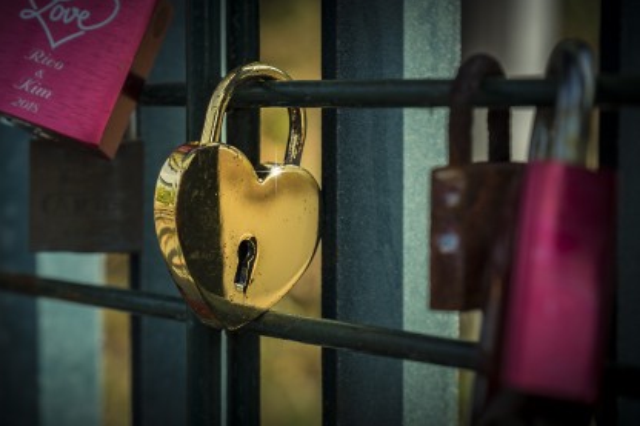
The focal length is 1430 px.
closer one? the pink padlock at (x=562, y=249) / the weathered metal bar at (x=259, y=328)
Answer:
Comparing the pink padlock at (x=562, y=249) with the weathered metal bar at (x=259, y=328), the nearer to the camera is the pink padlock.
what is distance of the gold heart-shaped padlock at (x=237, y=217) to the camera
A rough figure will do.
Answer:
In camera coordinates, the gold heart-shaped padlock at (x=237, y=217) has a depth of 14 inches.
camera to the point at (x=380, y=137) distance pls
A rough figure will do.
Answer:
Looking through the camera, the point at (x=380, y=137) is about 16 inches away.
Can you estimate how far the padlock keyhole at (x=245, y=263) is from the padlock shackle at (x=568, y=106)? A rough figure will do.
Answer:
The distance separating the padlock shackle at (x=568, y=106) and the padlock keyhole at (x=245, y=263) is roughly 4 inches.
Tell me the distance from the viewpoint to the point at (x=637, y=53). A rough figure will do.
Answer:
The point at (x=637, y=53) sits 15 inches from the camera.
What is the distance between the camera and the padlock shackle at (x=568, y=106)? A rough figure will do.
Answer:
The camera is separated from the padlock shackle at (x=568, y=106) by 12 inches.
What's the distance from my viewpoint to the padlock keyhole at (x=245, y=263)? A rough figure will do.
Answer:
The padlock keyhole at (x=245, y=263) has a depth from the camera of 14 inches.
